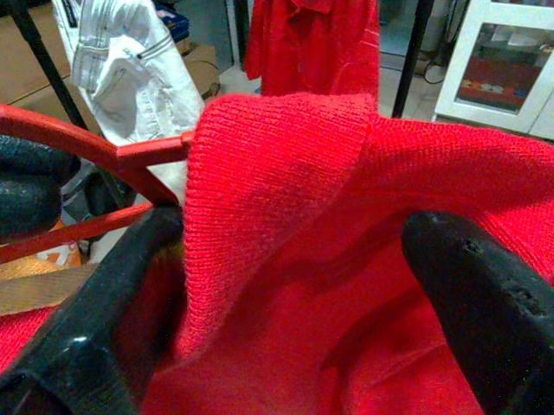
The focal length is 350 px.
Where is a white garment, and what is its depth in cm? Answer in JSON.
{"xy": [130, 73], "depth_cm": 62.0}
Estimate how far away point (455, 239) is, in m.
0.079
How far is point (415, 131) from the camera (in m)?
0.077
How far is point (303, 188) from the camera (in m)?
0.069
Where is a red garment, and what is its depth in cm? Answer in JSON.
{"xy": [310, 320], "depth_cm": 12.3}
